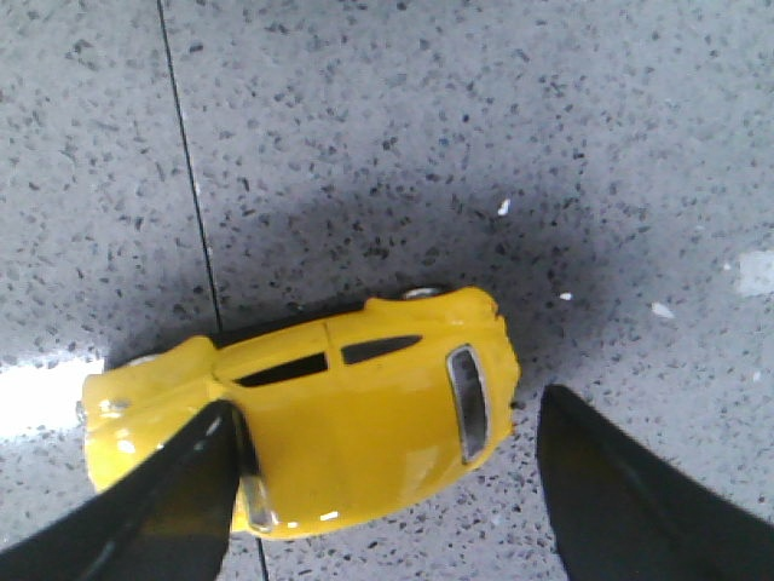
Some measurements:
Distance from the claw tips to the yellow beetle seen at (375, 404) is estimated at 8 millimeters.
